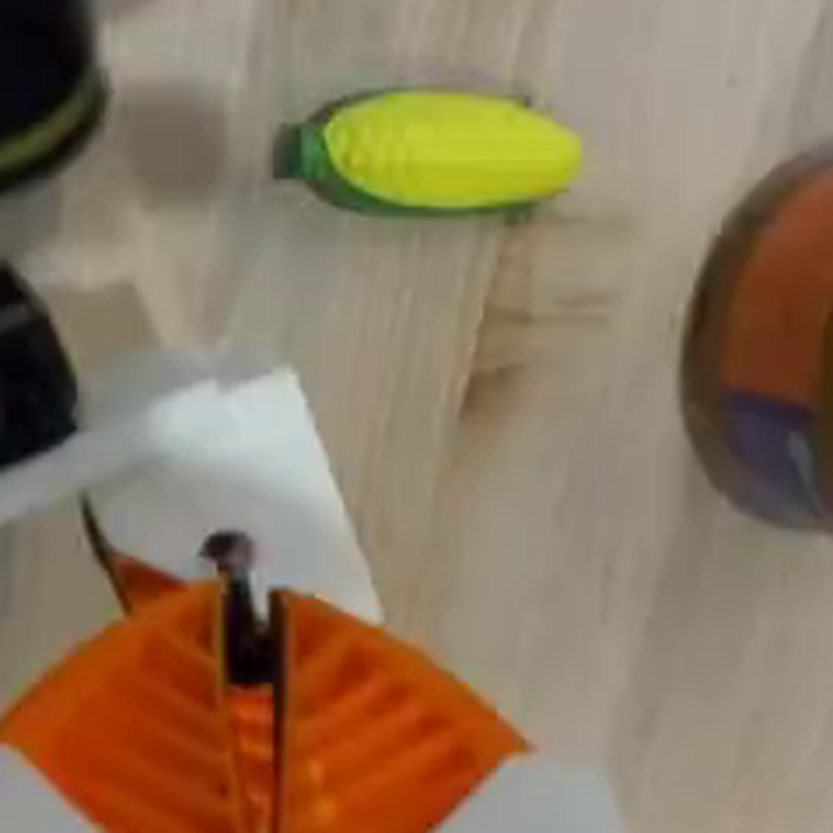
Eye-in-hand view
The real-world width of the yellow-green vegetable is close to 3.4 cm.
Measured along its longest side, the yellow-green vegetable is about 8.9 cm.
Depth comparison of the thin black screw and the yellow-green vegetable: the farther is the yellow-green vegetable.
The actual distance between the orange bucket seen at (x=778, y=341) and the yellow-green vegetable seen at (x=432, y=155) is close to 11.7 cm.
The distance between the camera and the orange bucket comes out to 37.7 cm.
